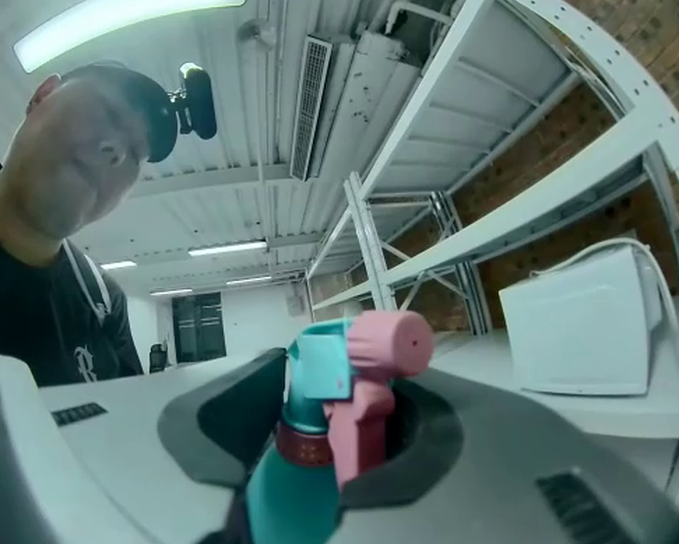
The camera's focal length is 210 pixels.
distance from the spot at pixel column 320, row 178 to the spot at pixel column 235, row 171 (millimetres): 924
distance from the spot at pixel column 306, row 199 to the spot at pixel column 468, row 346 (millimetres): 2700
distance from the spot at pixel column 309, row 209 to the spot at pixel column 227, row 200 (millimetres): 1314
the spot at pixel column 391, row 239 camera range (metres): 1.961
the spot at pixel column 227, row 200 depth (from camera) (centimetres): 244.2
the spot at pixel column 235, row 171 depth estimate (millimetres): 1899
